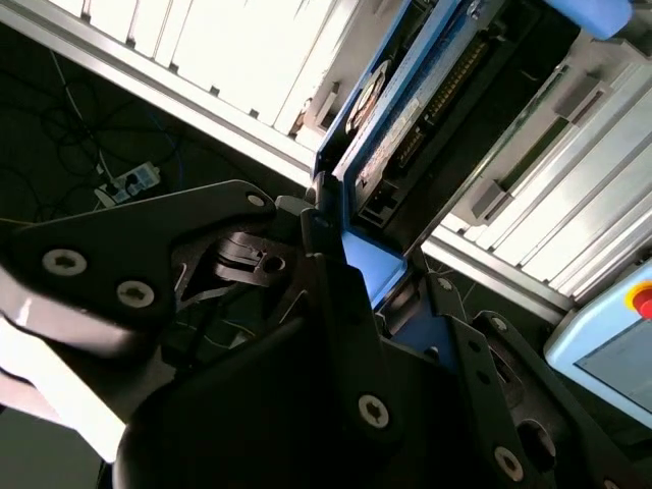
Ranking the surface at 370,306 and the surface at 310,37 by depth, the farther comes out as the surface at 310,37.
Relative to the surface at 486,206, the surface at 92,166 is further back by 927mm.
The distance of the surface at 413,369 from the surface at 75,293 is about 67mm.
